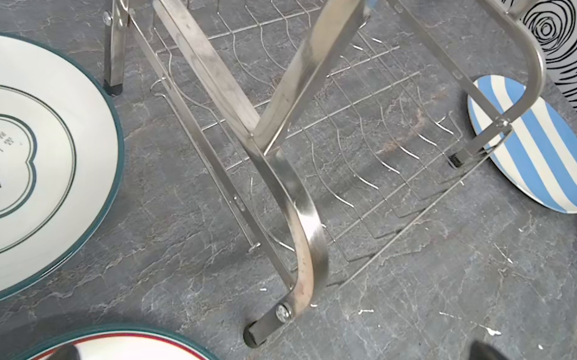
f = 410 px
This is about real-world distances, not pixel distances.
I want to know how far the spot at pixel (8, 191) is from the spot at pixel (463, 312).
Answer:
38.9 cm.
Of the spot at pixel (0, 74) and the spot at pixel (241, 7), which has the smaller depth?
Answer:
The spot at pixel (0, 74).
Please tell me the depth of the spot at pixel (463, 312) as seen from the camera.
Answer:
40.0 cm.
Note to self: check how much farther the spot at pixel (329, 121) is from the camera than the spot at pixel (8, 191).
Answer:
15.8 cm.
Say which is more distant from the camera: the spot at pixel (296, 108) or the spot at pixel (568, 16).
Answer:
The spot at pixel (568, 16).
